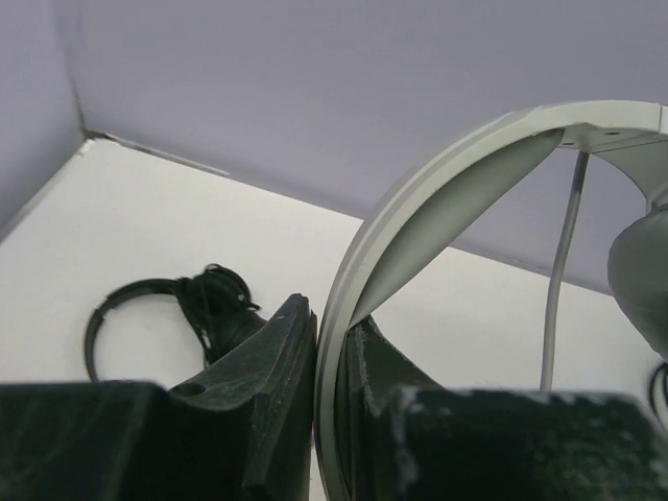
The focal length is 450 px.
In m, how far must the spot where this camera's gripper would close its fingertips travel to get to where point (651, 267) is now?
0.110

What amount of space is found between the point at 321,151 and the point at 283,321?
1.662ft

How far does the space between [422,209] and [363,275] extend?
0.024m

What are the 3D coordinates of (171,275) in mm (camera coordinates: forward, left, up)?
(532, 189, -29)

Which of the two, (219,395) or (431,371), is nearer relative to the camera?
(219,395)

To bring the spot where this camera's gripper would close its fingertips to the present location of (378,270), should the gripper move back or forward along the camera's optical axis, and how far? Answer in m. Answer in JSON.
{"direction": "back", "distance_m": 0.028}

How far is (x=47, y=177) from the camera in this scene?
59.1 centimetres

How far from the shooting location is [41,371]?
43.4 cm

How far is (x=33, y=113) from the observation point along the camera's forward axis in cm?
54.8

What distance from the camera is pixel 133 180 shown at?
2.001 ft

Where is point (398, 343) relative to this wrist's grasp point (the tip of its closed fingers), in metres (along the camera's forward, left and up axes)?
(0.390, -0.079, -0.093)

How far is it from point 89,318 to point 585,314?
0.631 meters

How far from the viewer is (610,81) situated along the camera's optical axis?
1.472 ft

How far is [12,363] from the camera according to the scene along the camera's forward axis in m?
0.433

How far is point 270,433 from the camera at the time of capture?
70 mm

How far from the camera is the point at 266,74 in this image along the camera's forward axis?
0.531m

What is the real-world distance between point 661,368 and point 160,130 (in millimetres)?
756

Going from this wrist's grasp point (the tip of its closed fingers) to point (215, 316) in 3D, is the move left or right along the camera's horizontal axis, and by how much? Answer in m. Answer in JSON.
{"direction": "left", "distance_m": 0.115}

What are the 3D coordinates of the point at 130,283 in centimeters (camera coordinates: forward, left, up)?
(47.9, 21.4, -3.5)

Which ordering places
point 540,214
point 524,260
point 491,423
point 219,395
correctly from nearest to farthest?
1. point 491,423
2. point 219,395
3. point 540,214
4. point 524,260

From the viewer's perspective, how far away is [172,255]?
54.9 cm

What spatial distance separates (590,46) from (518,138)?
0.404 m

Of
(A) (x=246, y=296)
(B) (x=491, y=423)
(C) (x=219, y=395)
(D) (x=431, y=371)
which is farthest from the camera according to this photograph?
(D) (x=431, y=371)

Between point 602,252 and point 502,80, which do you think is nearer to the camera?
point 502,80

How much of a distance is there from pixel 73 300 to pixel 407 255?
1.553 ft

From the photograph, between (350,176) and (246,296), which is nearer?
(246,296)

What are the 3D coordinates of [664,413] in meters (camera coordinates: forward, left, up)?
(0.552, -0.419, -0.207)
